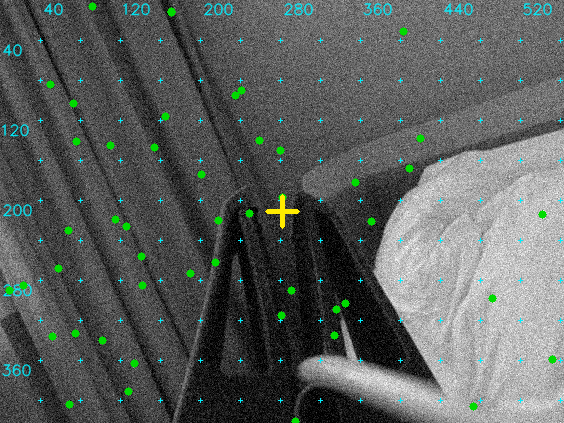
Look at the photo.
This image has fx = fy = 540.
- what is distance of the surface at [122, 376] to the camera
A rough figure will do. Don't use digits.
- One hundred sixty-two centimetres
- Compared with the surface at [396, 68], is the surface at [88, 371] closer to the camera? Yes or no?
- Yes
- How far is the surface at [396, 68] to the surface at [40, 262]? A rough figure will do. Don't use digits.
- One hundred thirty centimetres
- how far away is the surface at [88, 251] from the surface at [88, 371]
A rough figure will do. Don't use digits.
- Thirty-six centimetres
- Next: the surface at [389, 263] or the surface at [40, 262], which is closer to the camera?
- The surface at [389, 263]
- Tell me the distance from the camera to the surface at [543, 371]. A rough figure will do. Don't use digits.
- Eighty-three centimetres
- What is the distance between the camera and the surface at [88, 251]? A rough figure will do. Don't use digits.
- One hundred sixty-one centimetres
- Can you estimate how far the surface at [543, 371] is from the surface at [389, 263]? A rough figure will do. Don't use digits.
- Thirty-five centimetres
